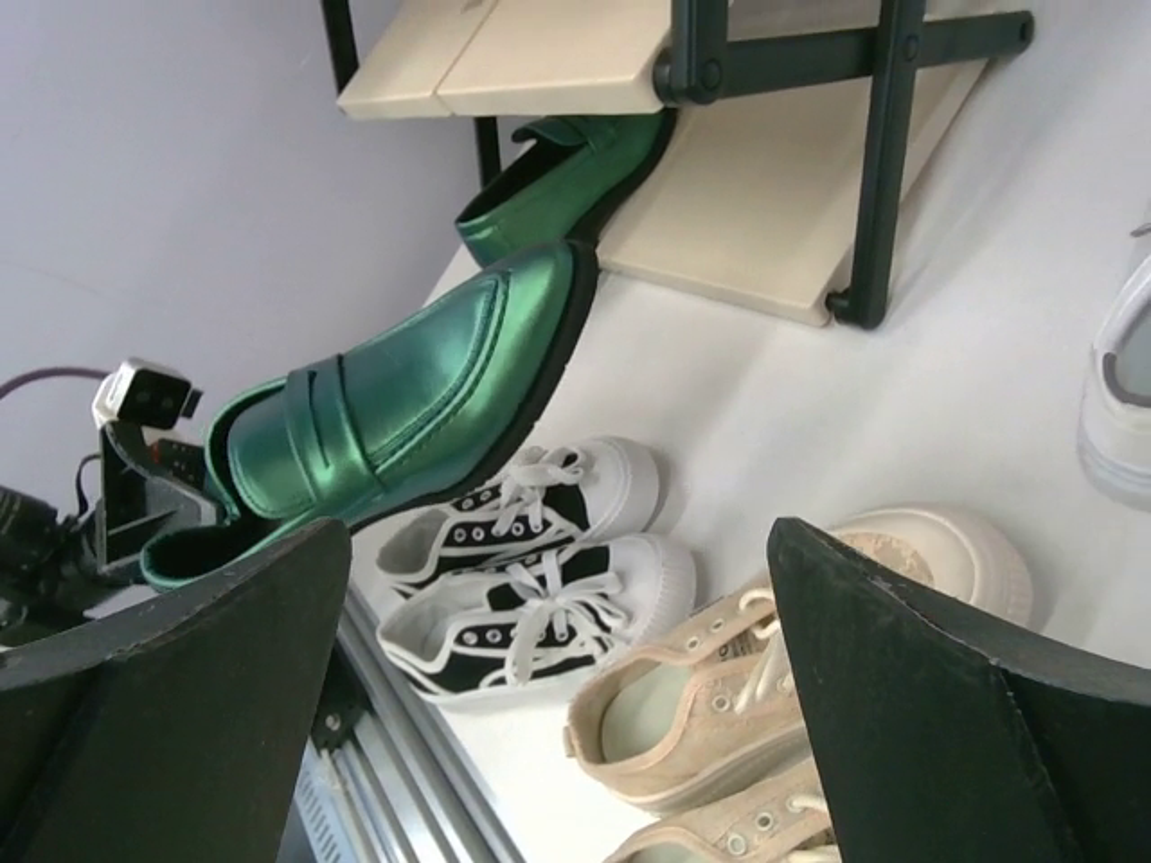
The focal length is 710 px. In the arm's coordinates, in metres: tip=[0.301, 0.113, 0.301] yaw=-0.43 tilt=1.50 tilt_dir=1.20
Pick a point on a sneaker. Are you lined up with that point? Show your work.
Sneaker: pixel (594, 489)
Going straight down, the gripper lands at: (937, 748)
Gap right in the picture: about -0.170 m
Gap up in the picture: about 0.186 m
Picture right, in the arm's axes = (cos(yaw), sin(yaw)) = (cos(-0.43), sin(-0.43)) = (0.909, -0.417)
Picture up, in the arm's axes = (-sin(yaw), cos(yaw)) = (0.417, 0.909)
Move = gap right * picture right + gap up * picture up = -0.170 * (0.909, -0.417) + 0.186 * (0.417, 0.909) = (-0.077, 0.240) m
New position = tip + move = (0.301, 0.113) + (-0.077, 0.240) = (0.224, 0.353) m
Length of the move = sqrt((-0.077)^2 + 0.240^2) = 0.252 m
Lined up (within 0.02 m)? 0.252 >= 0.02, so no
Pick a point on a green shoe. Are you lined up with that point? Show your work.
Green shoe: pixel (398, 423)
Going straight down, the gripper lands at: (937, 748)
Gap right in the picture: about -0.146 m
Gap up in the picture: about 0.127 m
Picture right, in the arm's axes = (cos(yaw), sin(yaw)) = (cos(-0.43), sin(-0.43)) = (0.909, -0.417)
Picture up, in the arm's axes = (-sin(yaw), cos(yaw)) = (0.417, 0.909)
Move = gap right * picture right + gap up * picture up = -0.146 * (0.909, -0.417) + 0.127 * (0.417, 0.909) = (-0.080, 0.176) m
New position = tip + move = (0.301, 0.113) + (-0.080, 0.176) = (0.221, 0.289) m
Length of the move = sqrt((-0.080)^2 + 0.176^2) = 0.193 m
Lined up (within 0.02 m)? 0.193 >= 0.02, so no
